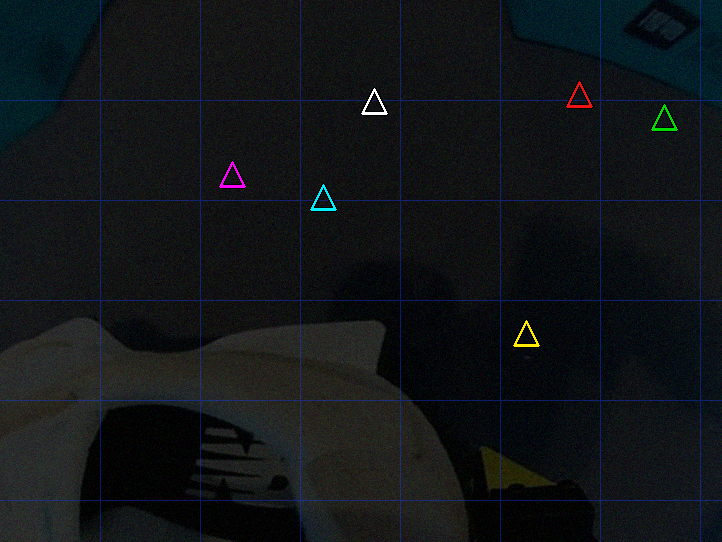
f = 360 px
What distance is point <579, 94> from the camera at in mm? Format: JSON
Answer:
{"value_mm": 221}
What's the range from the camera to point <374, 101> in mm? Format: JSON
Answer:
{"value_mm": 216}
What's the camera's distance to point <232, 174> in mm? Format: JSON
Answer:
{"value_mm": 209}
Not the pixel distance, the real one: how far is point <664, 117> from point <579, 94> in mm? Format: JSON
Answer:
{"value_mm": 104}
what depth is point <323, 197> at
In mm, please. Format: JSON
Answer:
{"value_mm": 207}
